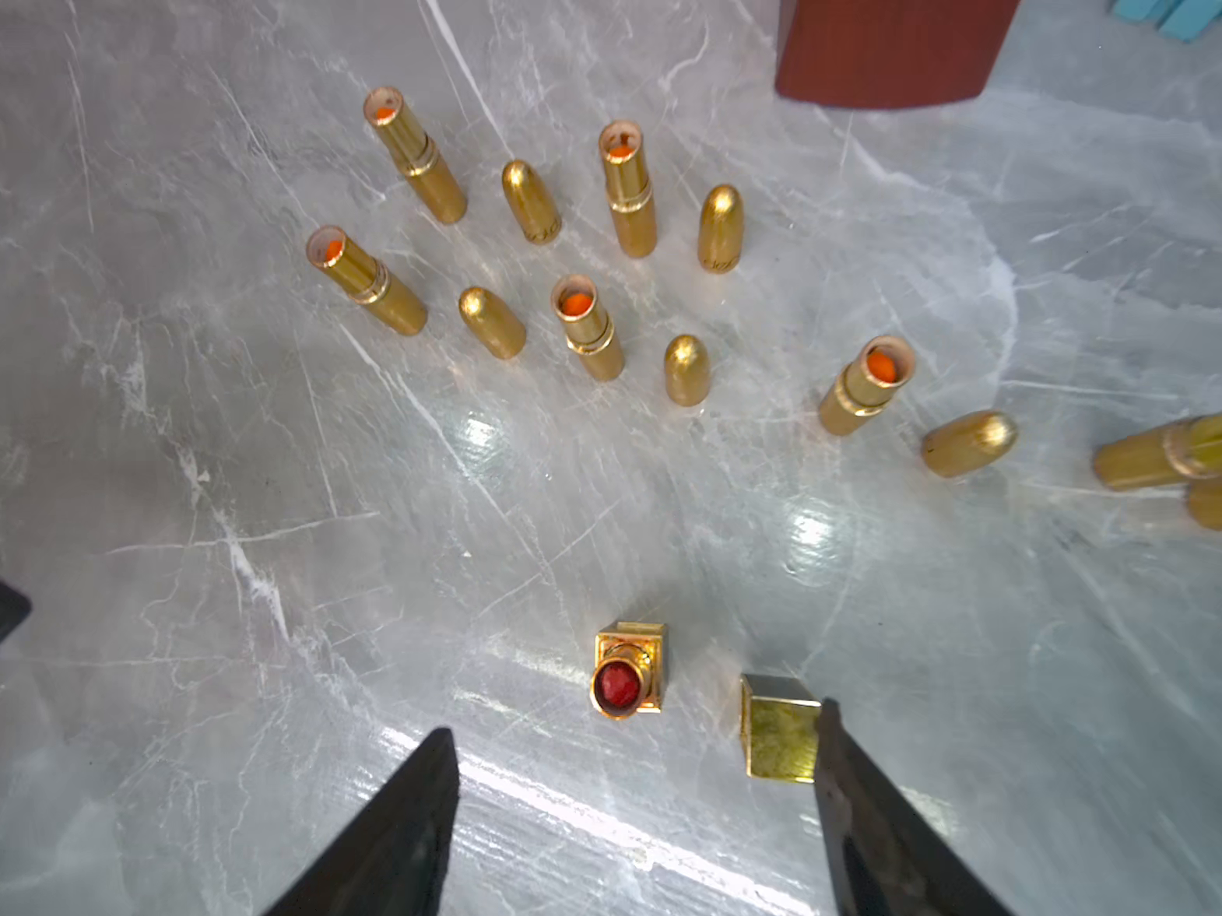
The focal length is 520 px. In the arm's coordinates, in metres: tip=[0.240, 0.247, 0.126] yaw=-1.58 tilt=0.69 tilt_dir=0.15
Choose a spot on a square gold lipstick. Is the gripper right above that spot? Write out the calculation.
Square gold lipstick: at (629, 678)
Where the gripper would land: (679, 659)
Offset right in the picture ~ -0.012 m
Offset up in the picture ~ 0.001 m
Picture right, in the arm's axes = (cos(yaw), sin(yaw)) = (cos(-1.58), sin(-1.58)) = (-0.009, -1.000)
Picture up, in the arm's axes = (-sin(yaw), cos(yaw)) = (1.000, -0.009)
Move = offset right * picture right + offset up * picture up = -0.012 * (-0.009, -1.000) + 0.001 * (1.000, -0.009) = (0.001, 0.012) m
Goal = tip + move = (0.240, 0.247) + (0.001, 0.012) = (0.241, 0.259) m
Distance to move = sqrt(0.001**2 + 0.012**2) = 0.012 m
Lined up (within 0.02 m)? 0.012 < 0.02, so yes
